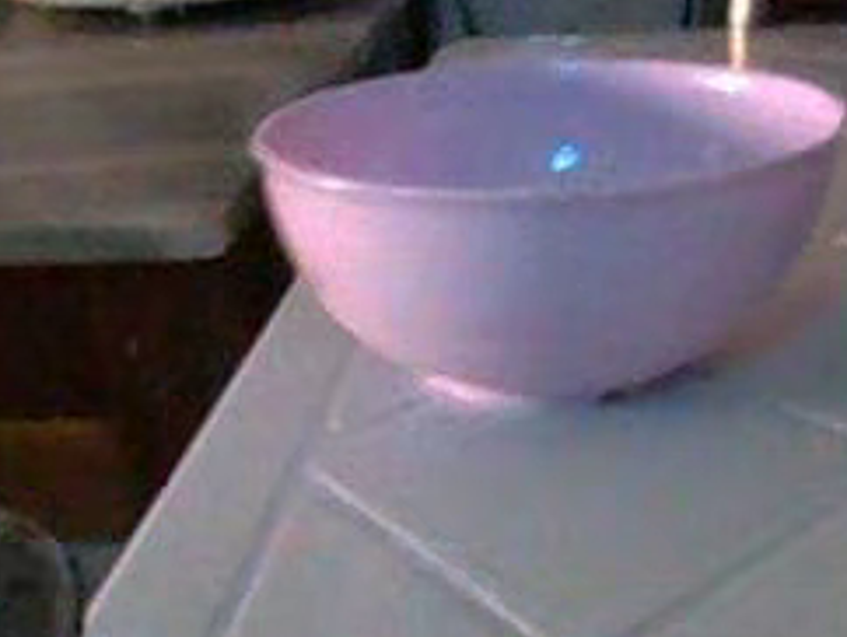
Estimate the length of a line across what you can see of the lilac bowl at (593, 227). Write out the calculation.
True size: about 12.1 cm
Endpoints: (278, 227), (813, 227)
Apparent size = 813 - 278 = 535 px
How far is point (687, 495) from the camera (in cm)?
30.2
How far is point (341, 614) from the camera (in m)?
0.269
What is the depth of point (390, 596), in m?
0.274
